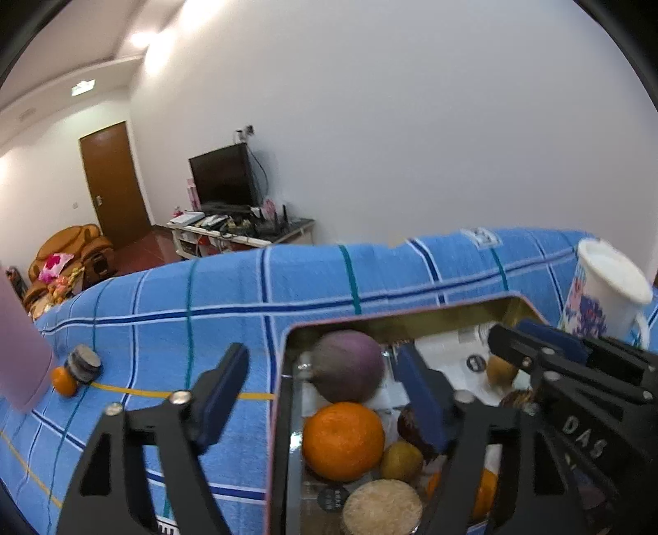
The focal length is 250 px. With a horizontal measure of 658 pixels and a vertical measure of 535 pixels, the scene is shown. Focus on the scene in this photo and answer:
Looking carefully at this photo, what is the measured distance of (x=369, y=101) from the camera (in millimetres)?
936

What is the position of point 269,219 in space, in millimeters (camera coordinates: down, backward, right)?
(-374, -1454, -313)

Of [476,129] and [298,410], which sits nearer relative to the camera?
[298,410]

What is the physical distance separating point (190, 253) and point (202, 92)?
146.3cm

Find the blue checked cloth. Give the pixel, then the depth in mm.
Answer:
(230, 296), 220 mm

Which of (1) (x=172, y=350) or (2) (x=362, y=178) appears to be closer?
(1) (x=172, y=350)

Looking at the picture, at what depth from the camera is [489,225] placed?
91.6 cm

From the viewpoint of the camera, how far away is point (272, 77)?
1114 millimetres

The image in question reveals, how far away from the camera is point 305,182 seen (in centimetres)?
140.9

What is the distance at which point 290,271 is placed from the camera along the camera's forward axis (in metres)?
0.225

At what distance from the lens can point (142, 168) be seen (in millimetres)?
2933

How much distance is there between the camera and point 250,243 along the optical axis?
133.9 centimetres

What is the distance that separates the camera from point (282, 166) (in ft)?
4.737

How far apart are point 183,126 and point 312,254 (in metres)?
2.542

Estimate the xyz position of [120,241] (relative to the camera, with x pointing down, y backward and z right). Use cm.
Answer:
(-65.4, -310.9, -330.1)

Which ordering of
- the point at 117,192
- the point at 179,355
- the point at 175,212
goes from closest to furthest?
1. the point at 179,355
2. the point at 175,212
3. the point at 117,192

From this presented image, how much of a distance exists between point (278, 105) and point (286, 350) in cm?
153.4

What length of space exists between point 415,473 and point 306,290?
166mm

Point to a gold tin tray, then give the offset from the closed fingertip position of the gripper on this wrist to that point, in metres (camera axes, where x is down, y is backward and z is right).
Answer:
[395, 317], offset (-0.009, -0.047, 0.054)

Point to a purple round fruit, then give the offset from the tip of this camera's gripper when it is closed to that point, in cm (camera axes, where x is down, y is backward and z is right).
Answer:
(347, 366), offset (1.4, -0.8, 1.5)
